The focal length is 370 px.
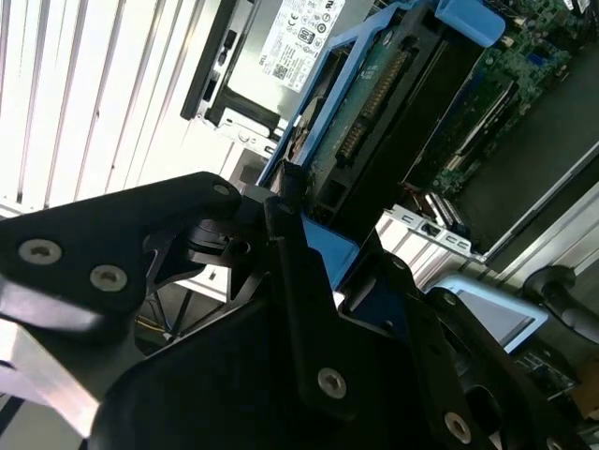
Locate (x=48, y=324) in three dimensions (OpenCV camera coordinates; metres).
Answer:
(-0.042, 0.017, 0.062)

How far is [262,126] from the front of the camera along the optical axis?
321mm

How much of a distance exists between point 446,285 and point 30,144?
2.147 feet

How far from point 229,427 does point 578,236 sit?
2.254 feet

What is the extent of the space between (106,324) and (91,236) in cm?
2.0

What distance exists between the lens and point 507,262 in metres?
0.387

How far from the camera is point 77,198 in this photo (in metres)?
0.566

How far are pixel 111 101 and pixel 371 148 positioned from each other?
47.1cm

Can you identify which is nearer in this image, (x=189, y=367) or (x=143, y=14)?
(x=189, y=367)

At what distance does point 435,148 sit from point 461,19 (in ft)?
1.208

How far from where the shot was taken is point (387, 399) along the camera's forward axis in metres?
0.074

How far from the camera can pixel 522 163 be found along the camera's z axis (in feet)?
1.355

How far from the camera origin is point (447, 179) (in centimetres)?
50.8

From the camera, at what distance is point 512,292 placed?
640 millimetres

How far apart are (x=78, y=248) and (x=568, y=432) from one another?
0.370ft

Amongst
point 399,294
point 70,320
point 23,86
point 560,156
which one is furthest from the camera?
point 23,86

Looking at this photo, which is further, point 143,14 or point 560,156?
point 143,14

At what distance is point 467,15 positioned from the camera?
105 mm

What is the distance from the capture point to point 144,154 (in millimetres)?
524

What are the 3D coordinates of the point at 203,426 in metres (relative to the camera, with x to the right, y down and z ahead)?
(-0.014, 0.031, 0.056)

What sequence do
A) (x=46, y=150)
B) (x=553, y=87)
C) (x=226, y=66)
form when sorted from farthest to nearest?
(x=46, y=150) > (x=553, y=87) > (x=226, y=66)

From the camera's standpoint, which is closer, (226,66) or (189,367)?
(189,367)

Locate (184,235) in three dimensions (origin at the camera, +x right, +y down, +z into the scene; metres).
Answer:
(-0.032, 0.004, 0.106)
